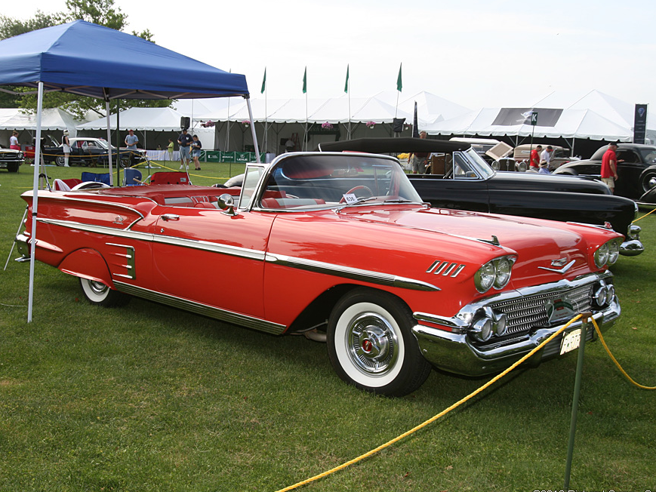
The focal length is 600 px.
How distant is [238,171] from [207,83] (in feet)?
63.7

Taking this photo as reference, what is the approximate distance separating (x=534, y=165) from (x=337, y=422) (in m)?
18.7

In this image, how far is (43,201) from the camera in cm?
582

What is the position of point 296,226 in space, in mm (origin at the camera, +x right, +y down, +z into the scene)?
(-208, -126, 3946)

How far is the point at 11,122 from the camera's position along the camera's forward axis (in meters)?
38.8

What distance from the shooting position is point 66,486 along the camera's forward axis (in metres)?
2.70

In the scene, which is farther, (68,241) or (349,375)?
(68,241)

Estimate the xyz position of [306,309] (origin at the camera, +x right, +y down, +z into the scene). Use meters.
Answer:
(-0.14, 0.41, 3.88)

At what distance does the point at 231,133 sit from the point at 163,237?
3543 centimetres

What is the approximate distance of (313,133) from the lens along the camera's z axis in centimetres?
3865

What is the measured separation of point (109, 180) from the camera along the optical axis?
286 inches

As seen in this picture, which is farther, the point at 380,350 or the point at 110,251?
the point at 110,251

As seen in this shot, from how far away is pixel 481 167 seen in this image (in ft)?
28.0

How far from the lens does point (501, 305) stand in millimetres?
3309

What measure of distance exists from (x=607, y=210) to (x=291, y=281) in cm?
507

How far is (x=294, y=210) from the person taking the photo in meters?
4.26

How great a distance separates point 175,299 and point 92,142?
2874cm

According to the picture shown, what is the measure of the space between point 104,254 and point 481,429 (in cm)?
350

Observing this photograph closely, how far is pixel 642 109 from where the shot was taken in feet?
86.2

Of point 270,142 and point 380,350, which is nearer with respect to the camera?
point 380,350

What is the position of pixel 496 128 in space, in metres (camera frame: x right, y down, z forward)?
(8.44, -5.89, 30.16)

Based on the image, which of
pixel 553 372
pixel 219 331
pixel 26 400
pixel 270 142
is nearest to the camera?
pixel 26 400

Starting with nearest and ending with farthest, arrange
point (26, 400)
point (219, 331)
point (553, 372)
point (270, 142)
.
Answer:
point (26, 400) < point (553, 372) < point (219, 331) < point (270, 142)
